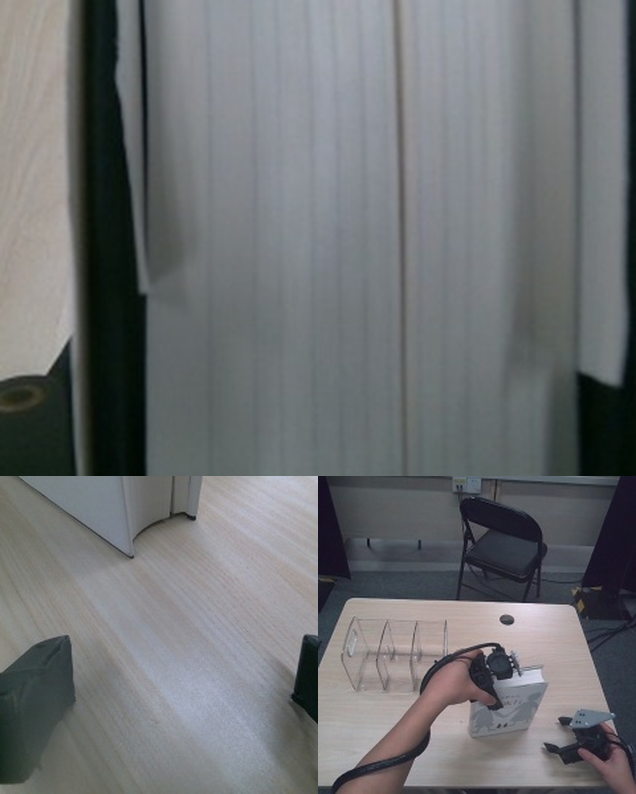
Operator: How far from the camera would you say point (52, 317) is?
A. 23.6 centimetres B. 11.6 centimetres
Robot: A. 23.6 centimetres
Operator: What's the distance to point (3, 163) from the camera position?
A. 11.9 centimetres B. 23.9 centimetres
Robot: B. 23.9 centimetres
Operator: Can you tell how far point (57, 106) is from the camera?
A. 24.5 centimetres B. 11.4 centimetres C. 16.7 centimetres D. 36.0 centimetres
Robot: A. 24.5 centimetres
